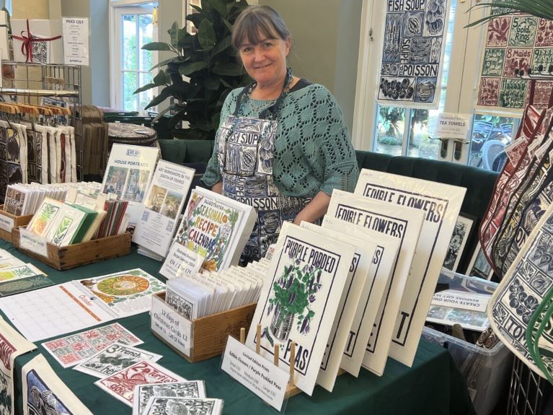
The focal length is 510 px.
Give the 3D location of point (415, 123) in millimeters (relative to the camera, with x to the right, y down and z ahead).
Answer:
(1109, -672, 4030)

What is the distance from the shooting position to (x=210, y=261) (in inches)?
56.4

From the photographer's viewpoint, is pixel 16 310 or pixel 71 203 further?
pixel 71 203

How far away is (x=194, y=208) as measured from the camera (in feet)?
5.15

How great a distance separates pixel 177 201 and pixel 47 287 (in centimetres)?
49

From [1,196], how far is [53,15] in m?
7.02

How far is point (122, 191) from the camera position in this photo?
1.96m

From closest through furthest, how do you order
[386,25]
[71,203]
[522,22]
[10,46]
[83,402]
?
[83,402] → [71,203] → [10,46] → [522,22] → [386,25]

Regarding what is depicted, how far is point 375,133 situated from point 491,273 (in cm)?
224

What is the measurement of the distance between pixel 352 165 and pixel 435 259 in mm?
866

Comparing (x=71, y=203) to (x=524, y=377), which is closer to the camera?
(x=524, y=377)

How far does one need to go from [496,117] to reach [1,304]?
324 centimetres

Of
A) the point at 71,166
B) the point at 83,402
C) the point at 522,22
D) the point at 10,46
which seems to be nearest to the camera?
the point at 83,402

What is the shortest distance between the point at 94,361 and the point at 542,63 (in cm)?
311

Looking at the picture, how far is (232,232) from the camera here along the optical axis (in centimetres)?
141

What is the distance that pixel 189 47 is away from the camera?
3.99 meters

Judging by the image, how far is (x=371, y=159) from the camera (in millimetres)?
3305

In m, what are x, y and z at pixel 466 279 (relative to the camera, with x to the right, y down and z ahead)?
(0.72, 0.27, 1.91)

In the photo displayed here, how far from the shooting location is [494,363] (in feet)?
4.58

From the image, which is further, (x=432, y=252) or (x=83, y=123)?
(x=83, y=123)

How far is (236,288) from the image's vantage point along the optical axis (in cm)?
113

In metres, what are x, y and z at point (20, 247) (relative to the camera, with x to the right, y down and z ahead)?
(-0.87, 0.14, 1.75)

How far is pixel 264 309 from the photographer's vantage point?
109 cm
